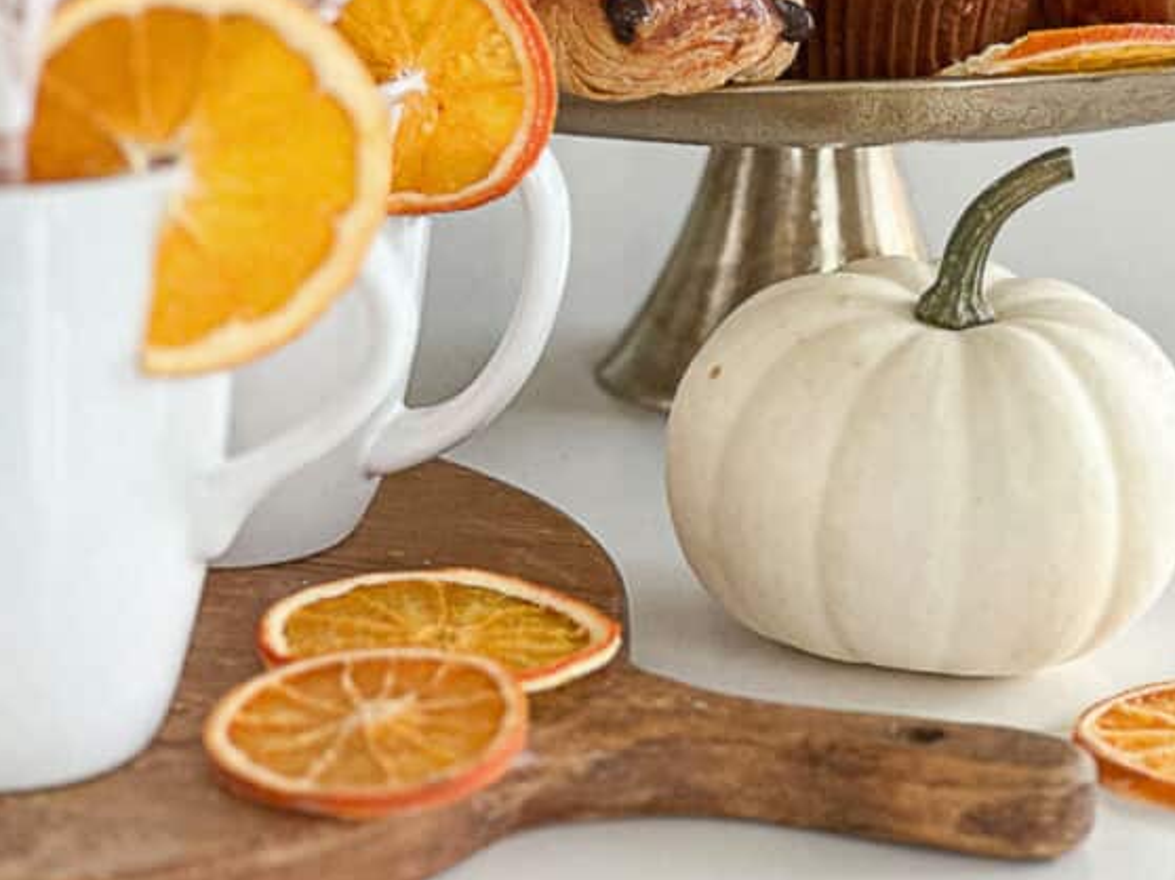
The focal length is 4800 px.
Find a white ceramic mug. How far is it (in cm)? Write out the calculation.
Position in the image: (388, 415)
Opposite edges: (220, 563), (565, 186)
Apparent size = √((565 − 220)² + (563 − 186)²) = 511 px
Real size ≈ 9.6 cm
Distance = focal length × real size / apparent size = 4800 × 9.6 / 511 = 90.2 cm
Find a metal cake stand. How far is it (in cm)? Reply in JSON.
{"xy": [853, 182], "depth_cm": 107.3}
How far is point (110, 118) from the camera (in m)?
0.78
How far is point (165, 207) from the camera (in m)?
0.78
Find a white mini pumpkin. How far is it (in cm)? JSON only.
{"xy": [935, 460], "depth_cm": 88.3}
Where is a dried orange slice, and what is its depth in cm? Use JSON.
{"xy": [226, 146], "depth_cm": 78.6}
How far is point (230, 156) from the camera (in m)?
0.79
